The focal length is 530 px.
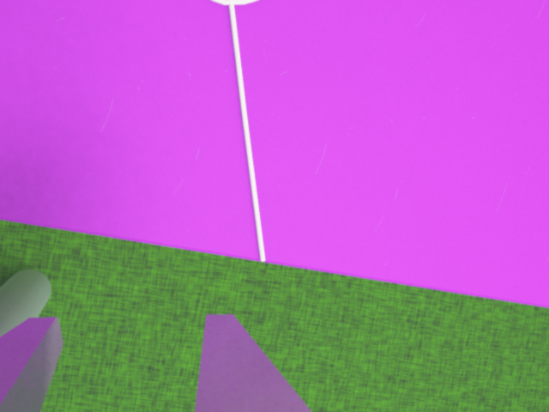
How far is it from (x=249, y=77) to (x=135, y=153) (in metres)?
0.100

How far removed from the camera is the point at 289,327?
1269mm

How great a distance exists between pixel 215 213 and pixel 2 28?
0.191 meters

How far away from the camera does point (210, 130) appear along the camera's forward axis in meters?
0.388

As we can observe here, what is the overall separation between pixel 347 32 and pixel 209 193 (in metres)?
0.161

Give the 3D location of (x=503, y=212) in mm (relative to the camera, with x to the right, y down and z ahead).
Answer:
(189, 5, 457)

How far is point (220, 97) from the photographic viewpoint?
388 millimetres

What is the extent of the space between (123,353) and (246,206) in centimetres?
89.7

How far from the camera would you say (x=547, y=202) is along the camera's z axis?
1.531 ft

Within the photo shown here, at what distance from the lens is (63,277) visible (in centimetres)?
112.7

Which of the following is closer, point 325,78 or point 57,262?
point 325,78

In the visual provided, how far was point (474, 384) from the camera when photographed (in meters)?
1.412

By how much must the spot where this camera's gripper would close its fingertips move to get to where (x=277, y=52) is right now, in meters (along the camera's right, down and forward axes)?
(0.034, -0.141, 0.276)

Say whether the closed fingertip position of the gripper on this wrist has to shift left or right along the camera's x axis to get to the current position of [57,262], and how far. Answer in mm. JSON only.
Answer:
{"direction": "left", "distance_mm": 432}

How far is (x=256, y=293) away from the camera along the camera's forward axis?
1.241 meters

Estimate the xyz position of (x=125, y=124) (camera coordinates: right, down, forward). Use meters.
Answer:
(-0.105, -0.058, 0.372)

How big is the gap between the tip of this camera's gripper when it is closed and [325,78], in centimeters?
32.1

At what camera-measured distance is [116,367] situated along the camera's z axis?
3.842 ft

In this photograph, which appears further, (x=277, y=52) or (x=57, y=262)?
(x=57, y=262)

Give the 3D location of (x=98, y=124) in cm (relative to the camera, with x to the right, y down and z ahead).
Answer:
(-12.3, -5.7, 36.8)

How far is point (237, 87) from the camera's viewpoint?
1.282 ft

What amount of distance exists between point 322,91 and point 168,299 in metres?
0.880

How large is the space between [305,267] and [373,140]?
112 millimetres
